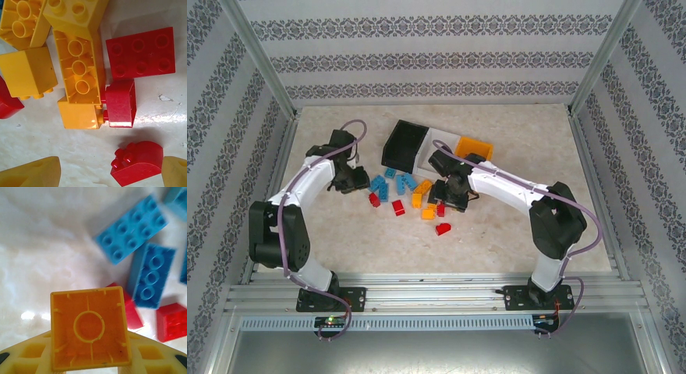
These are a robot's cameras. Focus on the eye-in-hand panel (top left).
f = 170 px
1. If the gripper were to line up with the red rounded brick located at [137, 162], would it shift left or right?
right
2. How far does the TCP still need to travel forward to reach the level of the red rounded brick located at [137, 162] (cm)? No need to be exact. Digits only.
4
